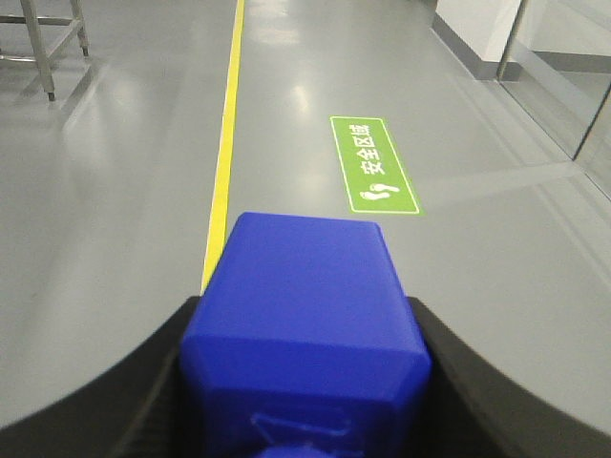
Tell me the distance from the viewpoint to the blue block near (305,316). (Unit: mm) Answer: 97 mm
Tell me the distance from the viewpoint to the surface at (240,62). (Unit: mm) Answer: 2813 mm
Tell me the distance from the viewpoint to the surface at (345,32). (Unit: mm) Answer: 3414 mm
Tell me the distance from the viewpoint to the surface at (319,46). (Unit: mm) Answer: 3156 mm
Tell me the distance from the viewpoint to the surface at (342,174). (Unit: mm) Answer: 1974 mm
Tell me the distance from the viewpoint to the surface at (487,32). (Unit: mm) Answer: 2848 mm
